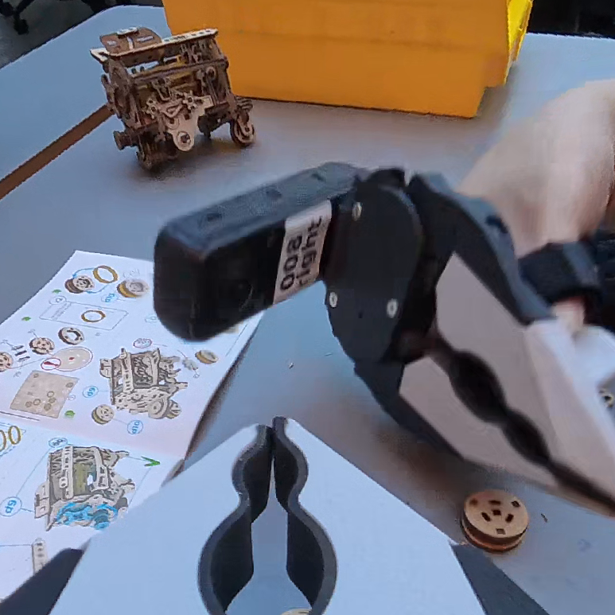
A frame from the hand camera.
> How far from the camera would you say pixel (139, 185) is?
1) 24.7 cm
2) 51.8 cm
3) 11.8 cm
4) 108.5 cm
2
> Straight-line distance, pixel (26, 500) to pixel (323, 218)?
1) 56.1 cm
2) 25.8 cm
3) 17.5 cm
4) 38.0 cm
3
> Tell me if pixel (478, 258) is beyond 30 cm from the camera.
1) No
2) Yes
1
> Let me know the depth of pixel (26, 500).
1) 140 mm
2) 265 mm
2
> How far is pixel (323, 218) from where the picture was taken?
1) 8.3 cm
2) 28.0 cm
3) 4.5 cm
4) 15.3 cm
2
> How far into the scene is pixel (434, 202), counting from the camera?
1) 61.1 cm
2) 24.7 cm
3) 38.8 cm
2
